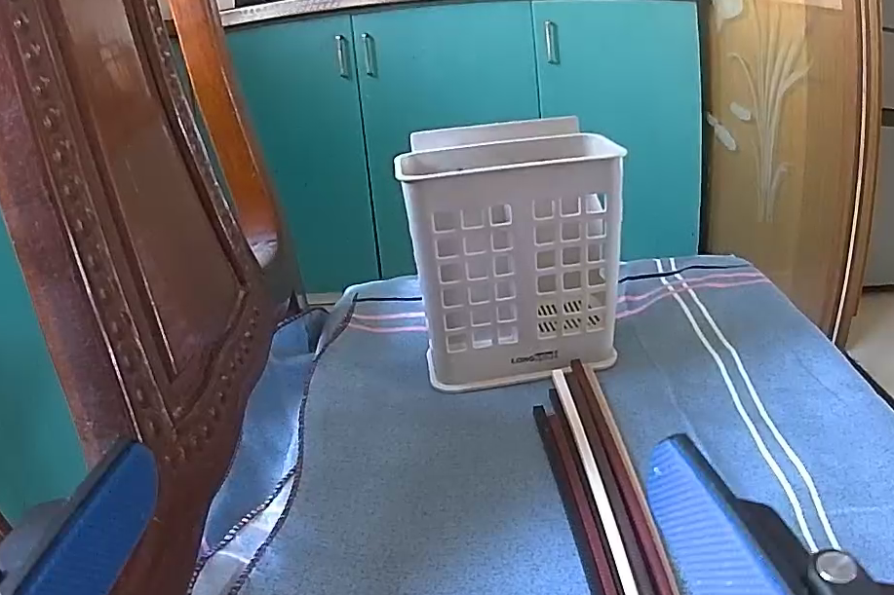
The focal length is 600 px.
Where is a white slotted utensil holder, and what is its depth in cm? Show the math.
Position in the image: (512, 259)
Opposite edges: (414, 264), (622, 244)
Size in the image = sqrt((622 - 414)^2 + (264 - 244)^2) = 209 px
Physical size ≈ 13.7 cm
Distance from the camera = focal length * physical size / size in the image = 600 * 13.7 / 209 = 39.3 cm
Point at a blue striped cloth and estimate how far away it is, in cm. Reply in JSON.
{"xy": [429, 580], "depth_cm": 25.5}
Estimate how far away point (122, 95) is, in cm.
26.2
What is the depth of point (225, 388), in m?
0.292
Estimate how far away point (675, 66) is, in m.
1.286
